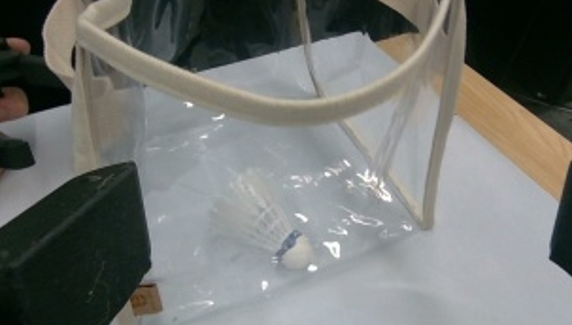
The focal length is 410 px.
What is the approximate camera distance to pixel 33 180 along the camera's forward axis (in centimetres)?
39.7

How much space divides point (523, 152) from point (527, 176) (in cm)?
6.5

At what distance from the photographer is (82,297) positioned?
0.226ft

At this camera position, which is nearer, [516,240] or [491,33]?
[516,240]

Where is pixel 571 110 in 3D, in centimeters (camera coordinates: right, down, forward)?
(109.1, -20.0, 148.7)

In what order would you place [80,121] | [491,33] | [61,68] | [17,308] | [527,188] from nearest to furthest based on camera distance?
1. [17,308]
2. [80,121]
3. [61,68]
4. [527,188]
5. [491,33]

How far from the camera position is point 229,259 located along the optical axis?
325mm

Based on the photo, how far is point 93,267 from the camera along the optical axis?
7.2 centimetres

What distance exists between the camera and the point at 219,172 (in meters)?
0.395

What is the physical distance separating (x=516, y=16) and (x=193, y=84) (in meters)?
1.437

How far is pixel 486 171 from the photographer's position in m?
0.375

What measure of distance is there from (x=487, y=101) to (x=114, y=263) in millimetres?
500

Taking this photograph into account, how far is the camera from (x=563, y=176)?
0.393m

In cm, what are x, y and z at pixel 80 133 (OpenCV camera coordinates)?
(-8.9, -1.2, 18.7)

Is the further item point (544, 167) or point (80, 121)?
point (544, 167)

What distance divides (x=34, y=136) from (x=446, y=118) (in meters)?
0.402

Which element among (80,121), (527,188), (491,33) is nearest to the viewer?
(80,121)

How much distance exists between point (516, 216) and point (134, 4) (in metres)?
0.363

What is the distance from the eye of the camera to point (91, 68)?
172 millimetres

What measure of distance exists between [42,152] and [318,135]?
27.3 cm

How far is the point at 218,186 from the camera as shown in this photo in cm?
38.3

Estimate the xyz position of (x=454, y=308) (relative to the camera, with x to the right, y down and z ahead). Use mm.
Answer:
(122, 106, 284)

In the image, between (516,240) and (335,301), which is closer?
(335,301)
